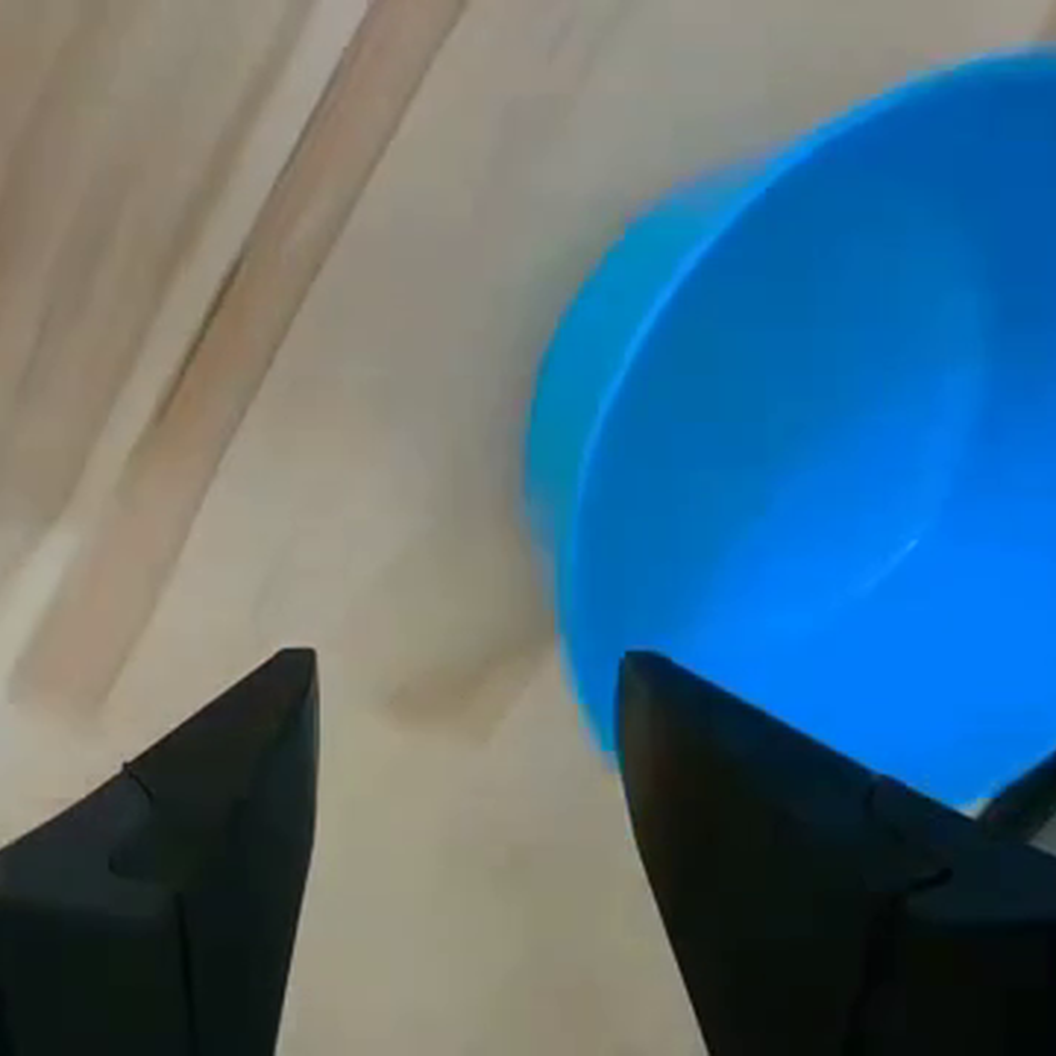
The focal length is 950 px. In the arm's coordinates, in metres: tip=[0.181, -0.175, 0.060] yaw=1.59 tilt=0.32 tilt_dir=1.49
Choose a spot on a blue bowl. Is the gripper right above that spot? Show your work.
Blue bowl: pixel (907, 397)
Spot straight below the gripper: (338, 514)
Error right in the picture ≈ 0.103 m
Error up in the picture ≈ 0.017 m
Picture right, in the arm's axes = (cos(yaw), sin(yaw)) = (cos(1.59), sin(1.59)) = (-0.019, 1.000)
Picture up, in the arm's axes = (-sin(yaw), cos(yaw)) = (-1.000, -0.019)
Move = error right * picture right + error up * picture up = 0.103 * (-0.019, 1.000) + 0.017 * (-1.000, -0.019) = (-0.019, 0.103) m
Goal = tip + move = (0.181, -0.175) + (-0.019, 0.103) = (0.162, -0.072) m
Distance to move = sqrt((-0.019)^2 + 0.103^2) = 0.105 m
Lined up (within 0.02 m)? 0.105 >= 0.02, so no
